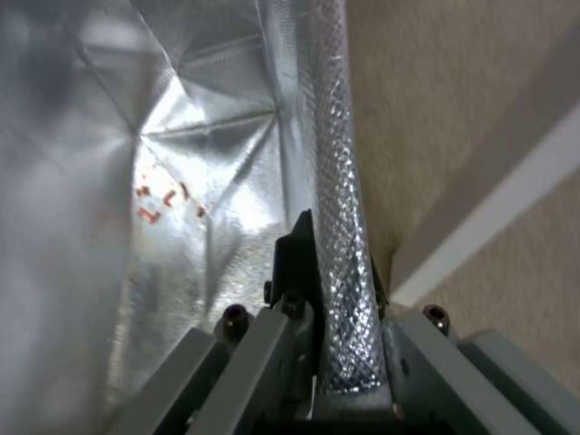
How far is the spot at pixel (525, 58) from where the picture was taken, in mm? 516
Please compute the straight-line distance between the spot at pixel (527, 28) and the spot at pixel (518, 272). Use mm. 420
Which object lies further away from the lens, the spot at pixel (518, 272) or the spot at pixel (527, 28)? spot at pixel (527, 28)
Need depth of the spot at pixel (481, 182) from the camera. Use mm. 199
I want the one farther from the camera, the spot at pixel (506, 202) or the spot at pixel (394, 122). spot at pixel (394, 122)
